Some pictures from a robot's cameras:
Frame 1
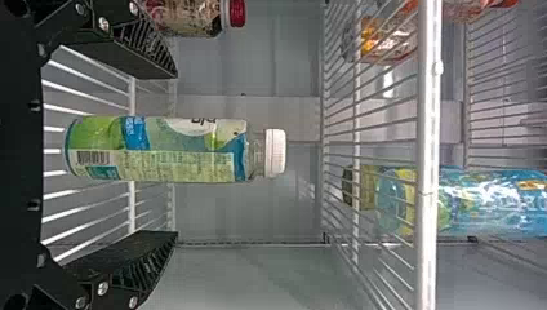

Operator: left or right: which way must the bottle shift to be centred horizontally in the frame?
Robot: Right
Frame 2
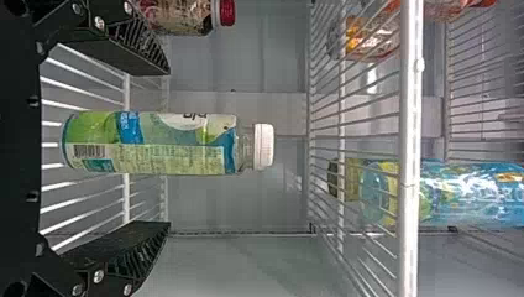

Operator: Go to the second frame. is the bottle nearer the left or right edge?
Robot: Left
